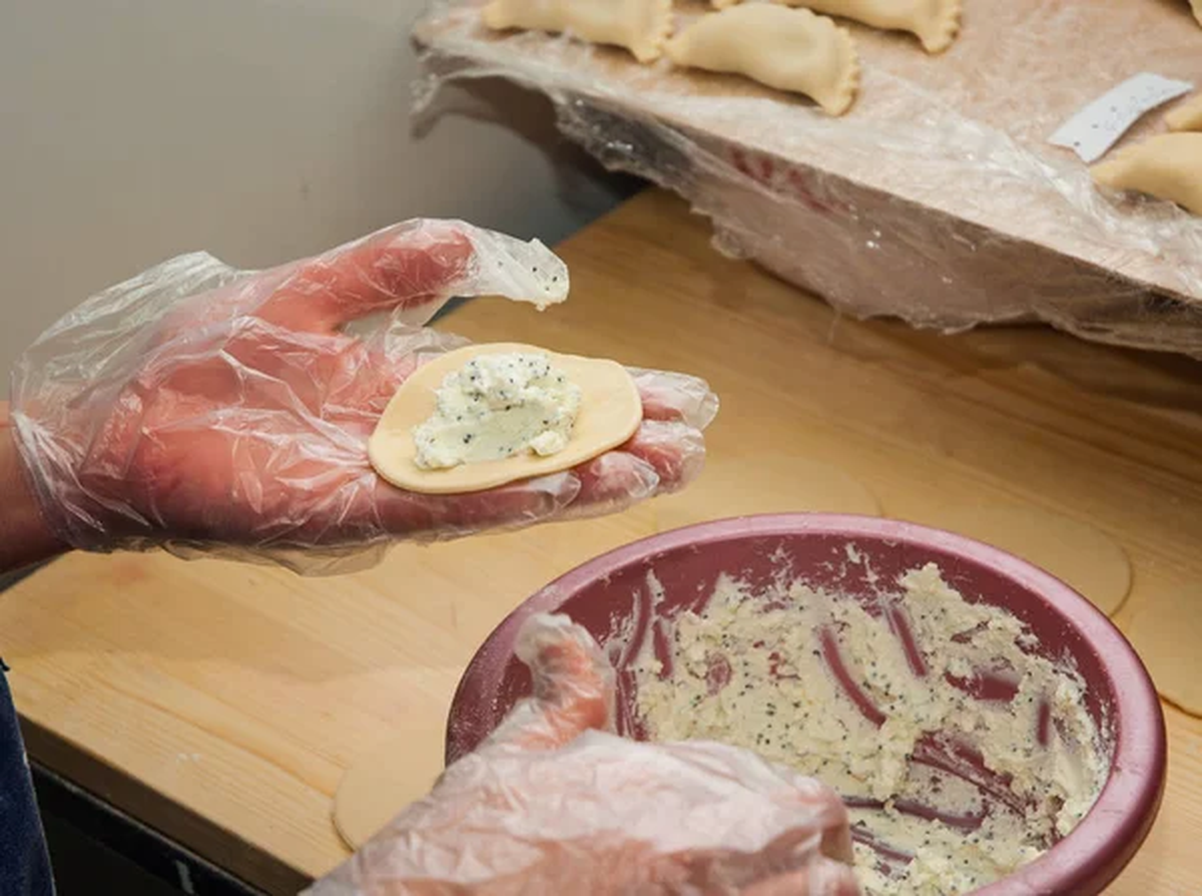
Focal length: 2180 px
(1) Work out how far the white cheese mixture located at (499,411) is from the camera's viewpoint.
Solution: About 0.675 m.
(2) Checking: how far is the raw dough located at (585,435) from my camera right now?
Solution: About 0.662 m.
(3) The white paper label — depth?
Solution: About 0.822 m.
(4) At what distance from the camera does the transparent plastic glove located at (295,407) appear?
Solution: About 0.698 m.
